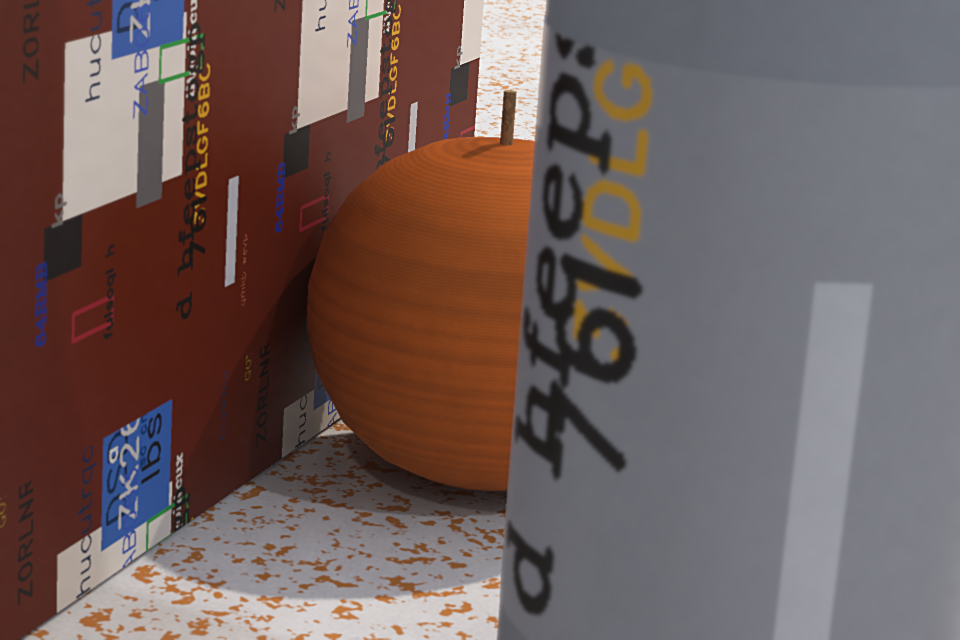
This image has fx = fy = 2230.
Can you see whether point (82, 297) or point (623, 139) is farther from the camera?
Point (82, 297) is farther.
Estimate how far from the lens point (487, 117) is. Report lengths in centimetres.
Roughly 78.0 cm.
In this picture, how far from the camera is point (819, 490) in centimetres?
Around 25.5 cm.
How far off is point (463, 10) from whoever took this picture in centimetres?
About 49.6 cm from the camera.
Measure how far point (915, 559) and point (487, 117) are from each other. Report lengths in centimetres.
I'd say 52.8 cm.
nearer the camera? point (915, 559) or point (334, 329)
Point (915, 559) is closest.
